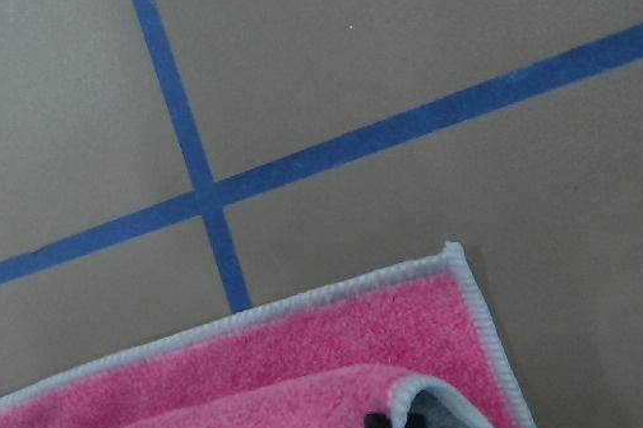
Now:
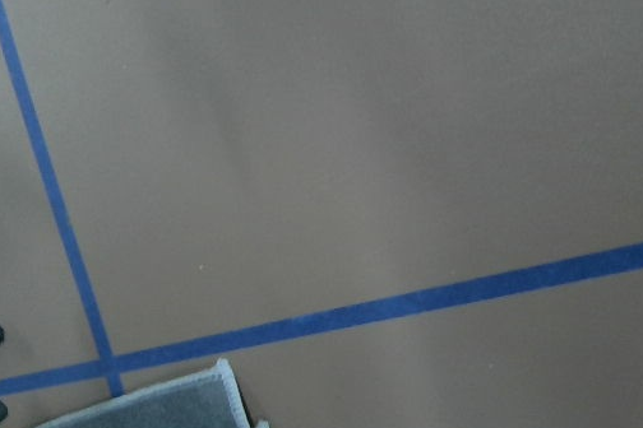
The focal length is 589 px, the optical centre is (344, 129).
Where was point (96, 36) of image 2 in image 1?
out of view
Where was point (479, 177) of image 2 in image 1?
out of view
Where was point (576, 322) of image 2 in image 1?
out of view
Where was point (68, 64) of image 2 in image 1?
out of view
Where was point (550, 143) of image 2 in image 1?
out of view
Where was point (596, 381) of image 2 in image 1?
out of view
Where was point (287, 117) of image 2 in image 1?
out of view
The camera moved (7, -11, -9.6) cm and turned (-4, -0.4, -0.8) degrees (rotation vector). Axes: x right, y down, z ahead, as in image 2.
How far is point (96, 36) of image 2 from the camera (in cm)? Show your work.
Match in image 1: out of view, so can't triangulate
Depth ≈ 32.2 cm
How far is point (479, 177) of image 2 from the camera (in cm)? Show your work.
Match in image 1: out of view, so can't triangulate
Depth ≈ 25.6 cm
